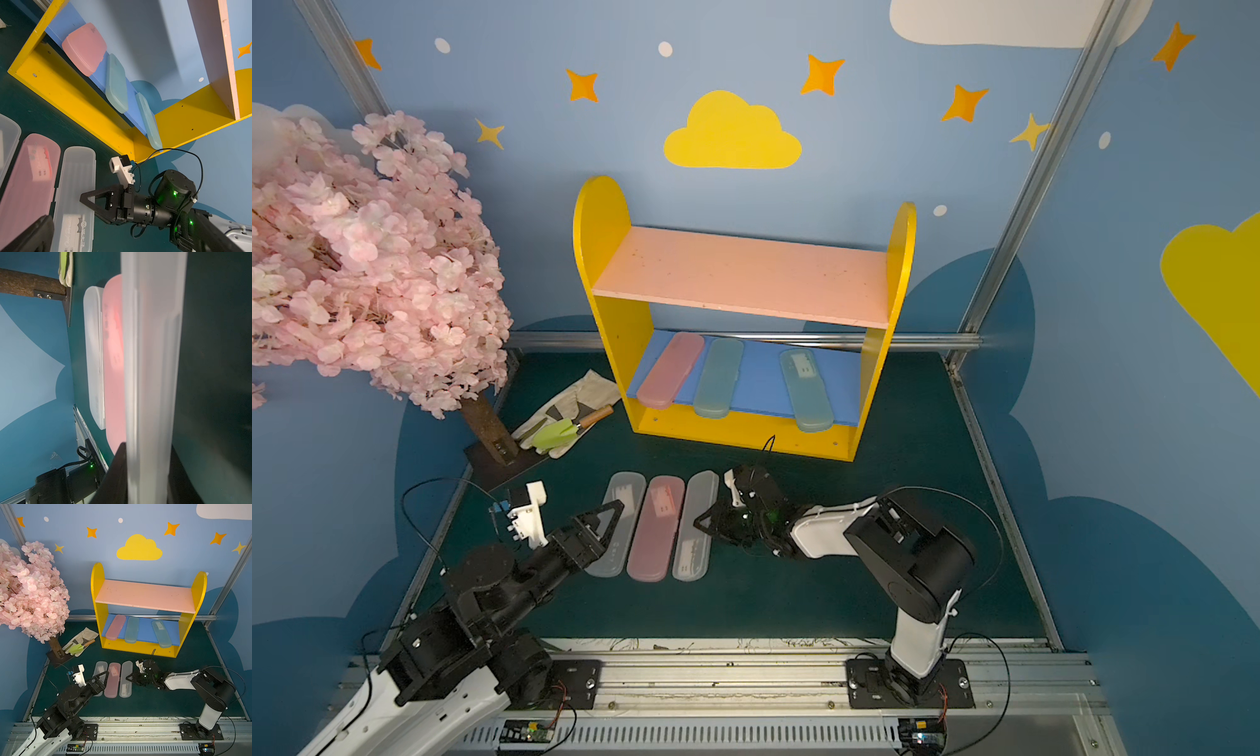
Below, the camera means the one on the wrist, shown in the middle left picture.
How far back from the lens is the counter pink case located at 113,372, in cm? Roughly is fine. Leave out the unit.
17

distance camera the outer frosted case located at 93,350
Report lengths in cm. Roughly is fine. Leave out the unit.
22

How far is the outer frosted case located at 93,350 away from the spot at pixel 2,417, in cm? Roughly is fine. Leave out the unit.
50

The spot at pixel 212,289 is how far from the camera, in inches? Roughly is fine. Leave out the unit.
3

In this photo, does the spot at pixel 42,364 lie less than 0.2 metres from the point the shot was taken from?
No

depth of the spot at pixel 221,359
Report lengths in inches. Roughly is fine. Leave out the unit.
3

